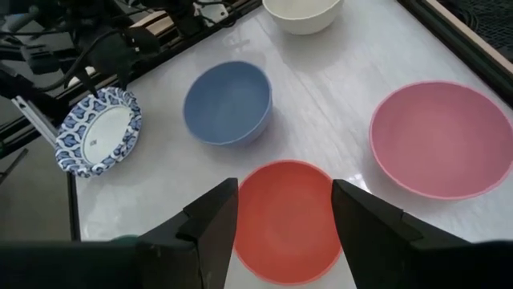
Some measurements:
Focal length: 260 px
The hand-frame displacement from the fingertips to the red bowl @ [284, 217] is 3 cm right, 17 cm down and 22 cm forward.
The side-to-side move that centers the gripper on the pink bowl @ [441, 136] is 23 cm right.
The pink bowl @ [441, 136] lies ahead of the gripper tips, along the gripper axis, by 23 cm.
